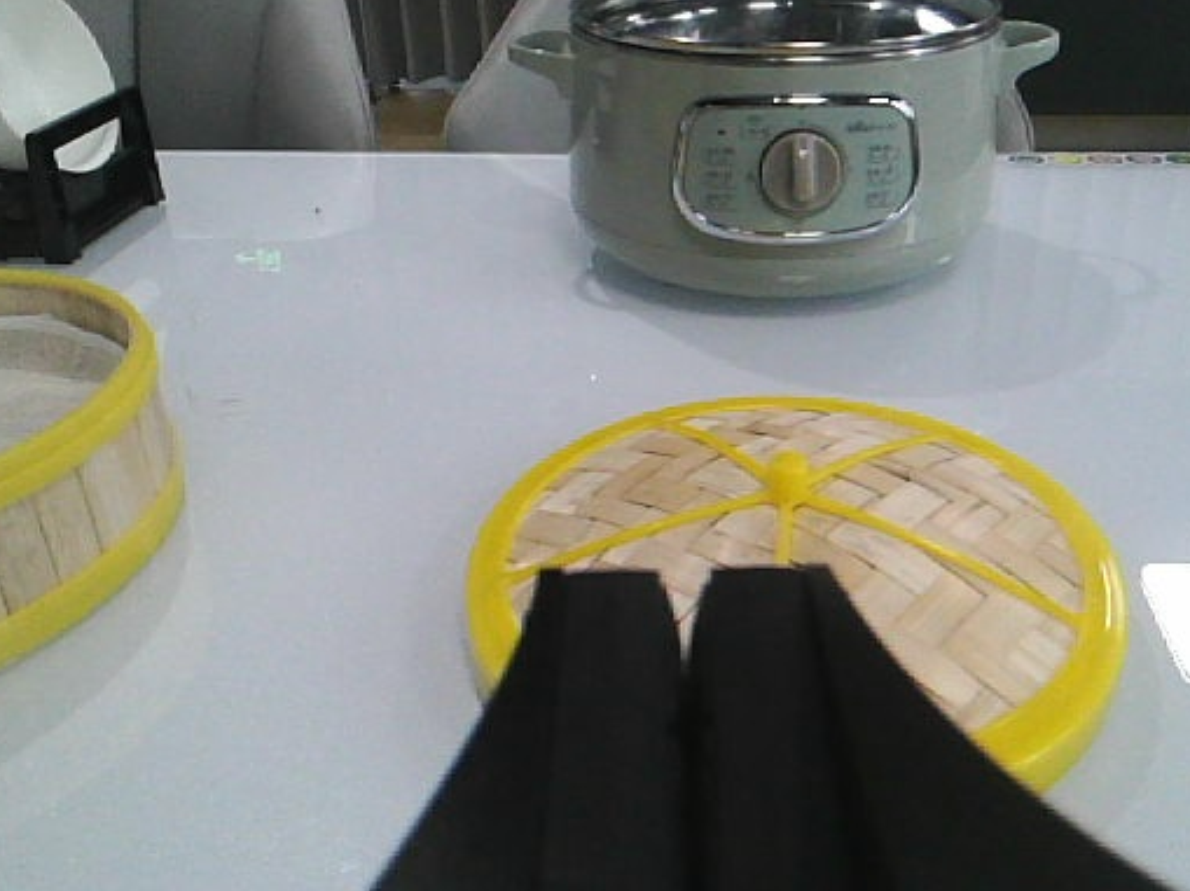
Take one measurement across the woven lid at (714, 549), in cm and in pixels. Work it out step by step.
Real span ≈ 21.3 cm
Endpoints: (495, 509), (1123, 626)
Span in the image = √((1123 − 495)² + (626 − 509)²) = 639 px
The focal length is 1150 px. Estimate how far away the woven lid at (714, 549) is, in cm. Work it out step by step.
Depth = focal length × real span / span in the image = 1150 × 21.3 / 639 = 38.3 cm
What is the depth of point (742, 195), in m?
0.563
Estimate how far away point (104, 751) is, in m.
0.344
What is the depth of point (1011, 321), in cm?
60.5
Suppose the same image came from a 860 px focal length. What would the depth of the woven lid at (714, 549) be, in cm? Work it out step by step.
Depth = focal length × real span / span in the image = 860 × 21.3 / 639 = 28.7 cm
